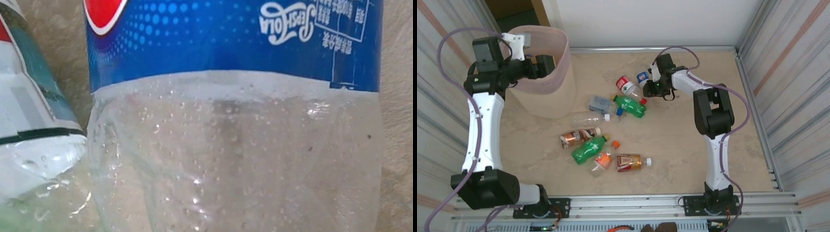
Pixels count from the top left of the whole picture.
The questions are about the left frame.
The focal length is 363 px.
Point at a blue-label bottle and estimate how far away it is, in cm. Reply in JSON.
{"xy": [234, 182], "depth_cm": 5.6}
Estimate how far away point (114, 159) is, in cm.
6.1
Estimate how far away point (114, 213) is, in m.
0.062
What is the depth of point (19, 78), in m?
0.085
